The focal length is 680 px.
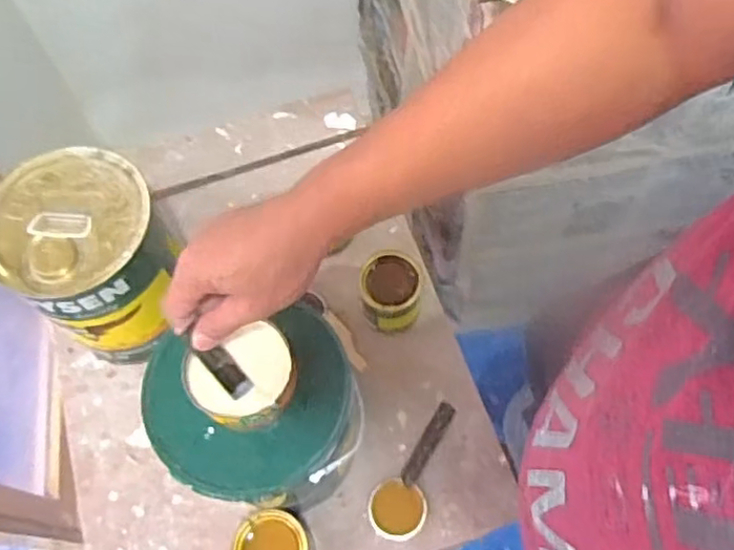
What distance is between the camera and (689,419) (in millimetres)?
244

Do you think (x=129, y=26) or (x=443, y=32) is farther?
(x=129, y=26)

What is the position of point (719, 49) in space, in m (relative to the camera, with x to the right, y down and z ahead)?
(0.170, -0.109, 0.326)

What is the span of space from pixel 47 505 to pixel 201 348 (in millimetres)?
807

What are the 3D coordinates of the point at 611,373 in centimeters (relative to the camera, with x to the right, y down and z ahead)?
(11.0, 4.4, 30.4)

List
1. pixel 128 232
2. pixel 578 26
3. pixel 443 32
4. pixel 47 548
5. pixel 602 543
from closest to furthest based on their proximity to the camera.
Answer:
1. pixel 602 543
2. pixel 578 26
3. pixel 128 232
4. pixel 443 32
5. pixel 47 548

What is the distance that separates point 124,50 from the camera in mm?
1295

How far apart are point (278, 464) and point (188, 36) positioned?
1043 millimetres

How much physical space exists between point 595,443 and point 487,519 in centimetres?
46.0

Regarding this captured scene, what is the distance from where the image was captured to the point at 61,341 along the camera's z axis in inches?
31.47

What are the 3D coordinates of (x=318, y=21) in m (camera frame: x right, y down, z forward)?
(-0.098, -0.512, 1.364)

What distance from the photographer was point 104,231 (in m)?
0.63

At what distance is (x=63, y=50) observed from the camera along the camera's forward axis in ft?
4.10

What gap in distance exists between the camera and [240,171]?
2.927 feet

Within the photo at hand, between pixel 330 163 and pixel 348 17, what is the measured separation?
1.05 meters

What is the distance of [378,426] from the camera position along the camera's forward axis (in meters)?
0.74

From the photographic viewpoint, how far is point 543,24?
0.37 m

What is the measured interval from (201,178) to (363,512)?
0.47m

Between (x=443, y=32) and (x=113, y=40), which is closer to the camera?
(x=443, y=32)

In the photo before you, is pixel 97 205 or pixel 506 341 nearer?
pixel 97 205

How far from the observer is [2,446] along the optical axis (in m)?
1.09

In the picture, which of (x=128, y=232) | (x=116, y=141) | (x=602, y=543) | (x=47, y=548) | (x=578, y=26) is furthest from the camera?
(x=116, y=141)

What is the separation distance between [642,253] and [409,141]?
811 millimetres
